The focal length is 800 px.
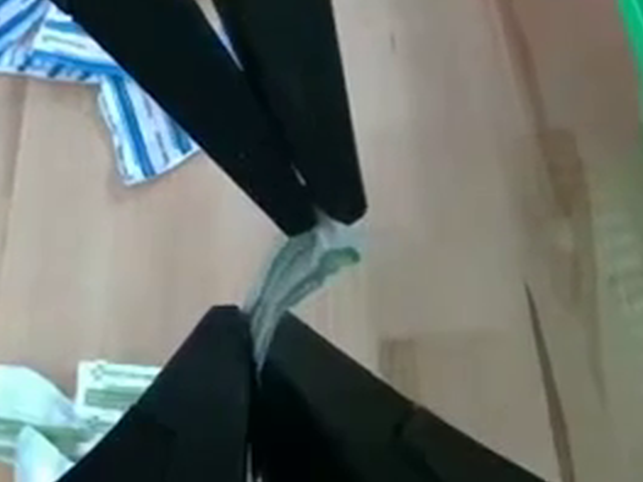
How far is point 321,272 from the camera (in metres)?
0.089

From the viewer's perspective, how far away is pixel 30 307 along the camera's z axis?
0.874 feet

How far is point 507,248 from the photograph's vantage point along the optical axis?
0.826 ft

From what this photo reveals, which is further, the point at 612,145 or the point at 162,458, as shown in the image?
the point at 612,145

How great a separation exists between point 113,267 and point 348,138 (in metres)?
0.197

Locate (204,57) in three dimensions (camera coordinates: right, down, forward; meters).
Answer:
(-0.012, -0.019, 0.080)

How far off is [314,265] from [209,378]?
17mm

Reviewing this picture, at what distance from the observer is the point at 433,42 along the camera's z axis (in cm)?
28.8

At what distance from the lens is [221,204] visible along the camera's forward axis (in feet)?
0.896

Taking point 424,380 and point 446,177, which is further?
point 446,177

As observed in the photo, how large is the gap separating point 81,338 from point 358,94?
0.417 feet

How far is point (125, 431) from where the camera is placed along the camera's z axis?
6.8 cm

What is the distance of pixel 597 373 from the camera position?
233mm

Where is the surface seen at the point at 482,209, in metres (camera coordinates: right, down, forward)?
(0.049, -0.010, 0.259)

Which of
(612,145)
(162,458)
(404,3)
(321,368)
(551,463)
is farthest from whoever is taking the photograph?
(404,3)

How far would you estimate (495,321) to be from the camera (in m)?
0.243

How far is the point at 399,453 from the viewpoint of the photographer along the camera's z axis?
0.224 ft

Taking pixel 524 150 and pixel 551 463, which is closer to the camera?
pixel 551 463

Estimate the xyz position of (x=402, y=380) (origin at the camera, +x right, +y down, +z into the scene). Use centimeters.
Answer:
(2.2, 4.0, 23.9)

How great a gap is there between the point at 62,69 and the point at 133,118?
0.137 ft

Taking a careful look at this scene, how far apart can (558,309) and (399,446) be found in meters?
0.182

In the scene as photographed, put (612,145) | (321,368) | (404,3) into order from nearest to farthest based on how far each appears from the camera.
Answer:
(321,368), (612,145), (404,3)

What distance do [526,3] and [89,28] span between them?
0.794 feet
